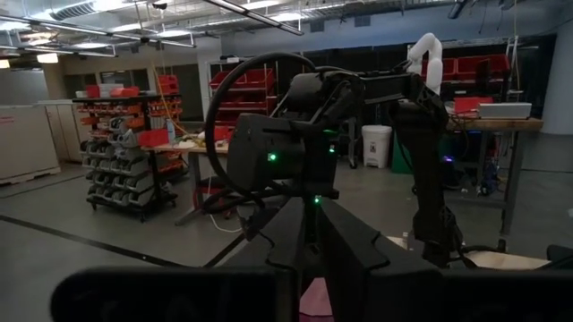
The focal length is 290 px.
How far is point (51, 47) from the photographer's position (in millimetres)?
5433

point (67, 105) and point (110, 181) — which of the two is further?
point (67, 105)

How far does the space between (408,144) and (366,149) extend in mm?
4240

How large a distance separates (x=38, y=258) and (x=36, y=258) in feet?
0.051

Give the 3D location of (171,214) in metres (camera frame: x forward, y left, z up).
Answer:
(3.305, 1.337, -0.580)

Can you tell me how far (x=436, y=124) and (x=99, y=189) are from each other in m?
3.812

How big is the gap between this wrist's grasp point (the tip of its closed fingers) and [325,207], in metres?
0.014

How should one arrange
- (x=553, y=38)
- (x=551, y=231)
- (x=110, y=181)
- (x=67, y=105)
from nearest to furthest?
(x=551, y=231), (x=110, y=181), (x=553, y=38), (x=67, y=105)

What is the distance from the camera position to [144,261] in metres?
2.397

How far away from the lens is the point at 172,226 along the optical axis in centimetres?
298.4

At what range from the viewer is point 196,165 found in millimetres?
3242

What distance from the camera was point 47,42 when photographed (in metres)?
5.362

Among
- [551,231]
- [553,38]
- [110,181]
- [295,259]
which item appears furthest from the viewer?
[553,38]

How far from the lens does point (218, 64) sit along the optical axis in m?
5.712

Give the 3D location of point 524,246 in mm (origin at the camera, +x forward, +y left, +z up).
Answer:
(2340, -1926, -677)

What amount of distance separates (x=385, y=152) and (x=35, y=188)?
5335 millimetres

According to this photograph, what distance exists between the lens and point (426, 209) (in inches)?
23.58

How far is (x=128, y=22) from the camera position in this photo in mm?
5258

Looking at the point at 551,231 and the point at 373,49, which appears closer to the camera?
the point at 551,231

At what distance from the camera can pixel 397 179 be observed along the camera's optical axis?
13.328 ft

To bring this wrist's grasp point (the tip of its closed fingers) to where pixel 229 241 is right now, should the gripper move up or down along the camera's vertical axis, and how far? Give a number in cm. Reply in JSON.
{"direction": "down", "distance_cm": 70.2}

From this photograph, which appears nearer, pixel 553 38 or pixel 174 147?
pixel 174 147

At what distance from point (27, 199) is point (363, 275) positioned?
519.2 centimetres

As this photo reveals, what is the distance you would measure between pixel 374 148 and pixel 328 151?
4455mm

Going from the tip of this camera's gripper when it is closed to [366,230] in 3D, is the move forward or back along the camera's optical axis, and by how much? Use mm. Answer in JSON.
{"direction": "back", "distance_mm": 33}

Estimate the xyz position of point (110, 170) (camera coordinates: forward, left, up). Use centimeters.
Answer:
(317.8, 196.4, -7.6)

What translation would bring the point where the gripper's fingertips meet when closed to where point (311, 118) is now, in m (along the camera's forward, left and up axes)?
(0.217, -0.015, 0.070)
